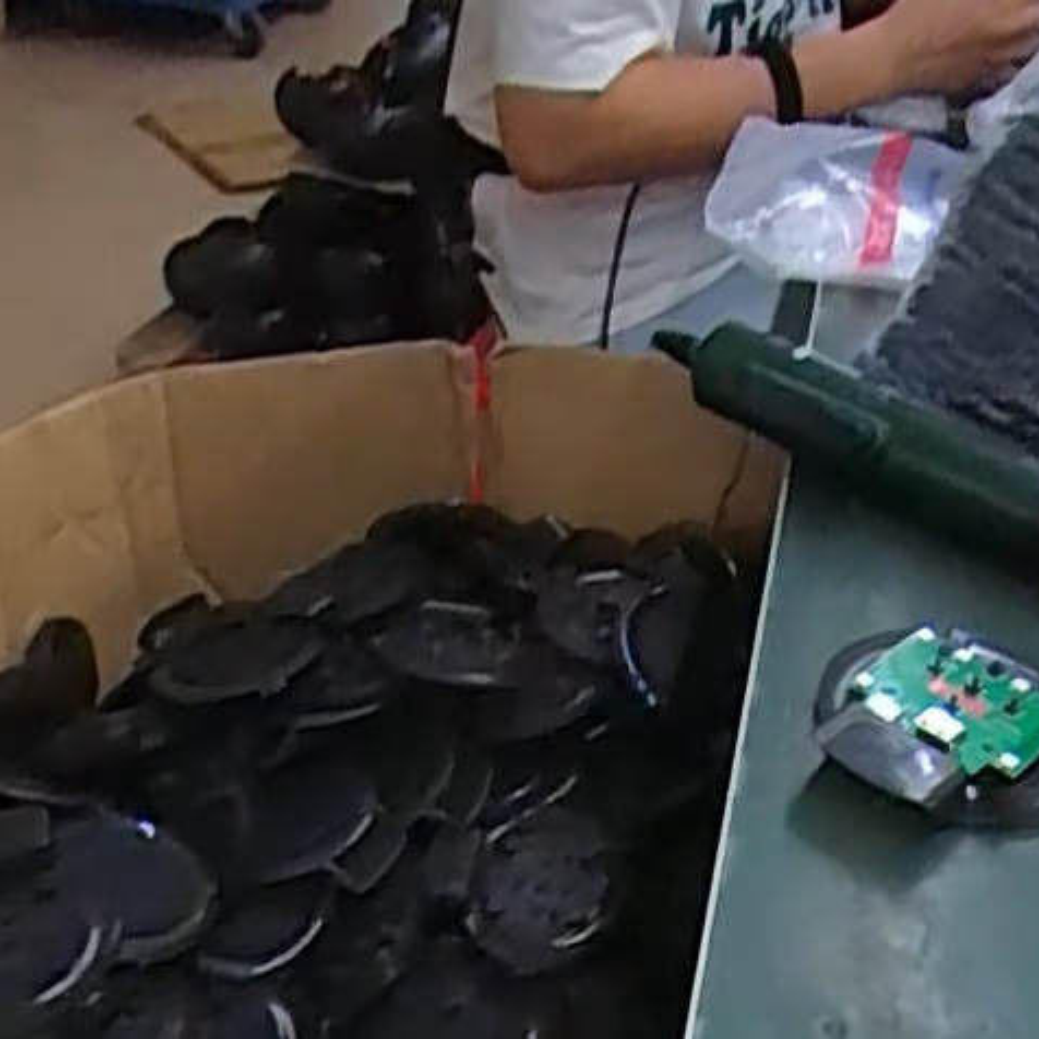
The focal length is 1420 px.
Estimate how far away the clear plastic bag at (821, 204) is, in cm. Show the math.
Edge pixels: (709, 188), (948, 213)
True size ≈ 13.6 cm
Apparent size = √((948 − 709)² + (213 − 188)²) = 240 px
Distance from the camera = focal length × true size ÷ apparent size = 1420 × 13.6 ÷ 240 = 80.5 cm
